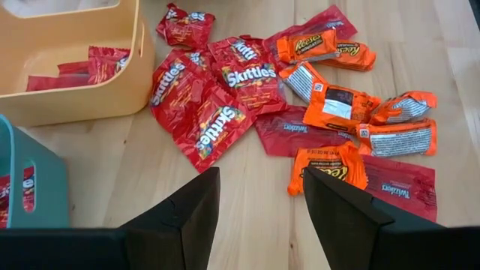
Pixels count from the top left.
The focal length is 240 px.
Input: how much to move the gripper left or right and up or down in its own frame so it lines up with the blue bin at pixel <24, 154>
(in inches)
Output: left 7.7, down 1.1
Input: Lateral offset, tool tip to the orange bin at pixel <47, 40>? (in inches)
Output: left 10.6
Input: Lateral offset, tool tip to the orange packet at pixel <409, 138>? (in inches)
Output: right 6.1
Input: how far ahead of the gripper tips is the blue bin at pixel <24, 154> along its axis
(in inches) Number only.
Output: 3.5
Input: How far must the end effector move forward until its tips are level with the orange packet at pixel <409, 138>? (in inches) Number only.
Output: 5.0
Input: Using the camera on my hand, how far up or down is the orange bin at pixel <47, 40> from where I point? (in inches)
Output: up 2.6
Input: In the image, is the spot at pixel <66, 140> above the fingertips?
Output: yes
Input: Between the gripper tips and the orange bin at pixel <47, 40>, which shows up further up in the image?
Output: the orange bin at pixel <47, 40>
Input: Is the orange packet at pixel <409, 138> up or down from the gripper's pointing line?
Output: down
